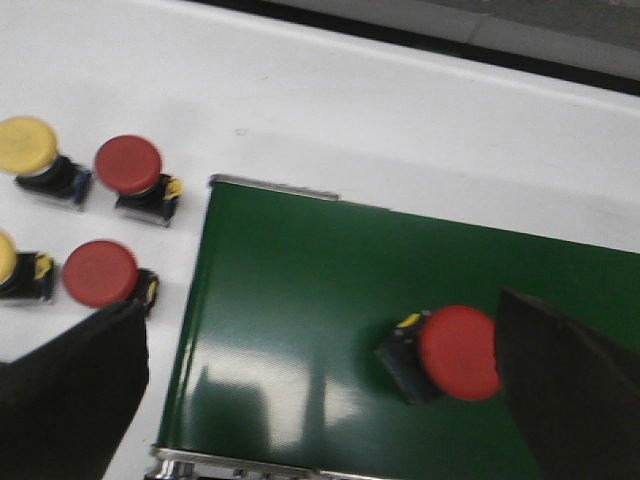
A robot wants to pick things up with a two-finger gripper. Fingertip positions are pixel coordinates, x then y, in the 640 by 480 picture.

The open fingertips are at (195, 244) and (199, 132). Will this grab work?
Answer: No

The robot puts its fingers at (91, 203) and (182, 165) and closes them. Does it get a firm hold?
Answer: Yes

